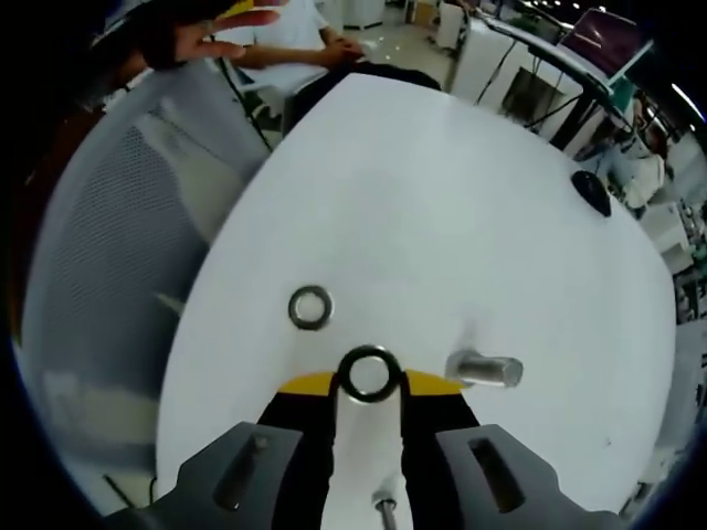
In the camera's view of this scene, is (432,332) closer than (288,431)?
No

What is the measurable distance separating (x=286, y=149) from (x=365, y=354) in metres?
0.225

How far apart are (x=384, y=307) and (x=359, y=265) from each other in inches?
1.52

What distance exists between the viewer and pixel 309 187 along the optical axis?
0.210 metres

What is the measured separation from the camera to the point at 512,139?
258mm

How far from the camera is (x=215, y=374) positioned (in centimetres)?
15.1

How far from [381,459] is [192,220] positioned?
10.74 inches

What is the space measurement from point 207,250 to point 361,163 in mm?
186

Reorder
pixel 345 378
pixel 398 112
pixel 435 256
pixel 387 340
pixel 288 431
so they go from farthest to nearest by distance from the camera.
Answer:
pixel 398 112, pixel 435 256, pixel 387 340, pixel 345 378, pixel 288 431

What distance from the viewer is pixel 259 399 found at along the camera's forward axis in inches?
5.81

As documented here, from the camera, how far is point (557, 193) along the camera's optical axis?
229 millimetres

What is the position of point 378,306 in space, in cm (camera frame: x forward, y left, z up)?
(17.5, -1.2, -2.8)

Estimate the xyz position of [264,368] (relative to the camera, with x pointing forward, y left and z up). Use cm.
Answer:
(15.6, 7.5, -7.5)

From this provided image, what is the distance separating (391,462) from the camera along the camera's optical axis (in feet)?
0.442

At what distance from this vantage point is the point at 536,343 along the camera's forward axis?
16.7 cm

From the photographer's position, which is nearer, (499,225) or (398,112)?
(499,225)

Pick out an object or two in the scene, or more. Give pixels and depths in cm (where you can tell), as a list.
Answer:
- large bolt (485, 368): 11.7 cm
- held washer (367, 374): 15.5 cm
- mesh chair (123, 254)

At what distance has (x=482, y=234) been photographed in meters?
0.200
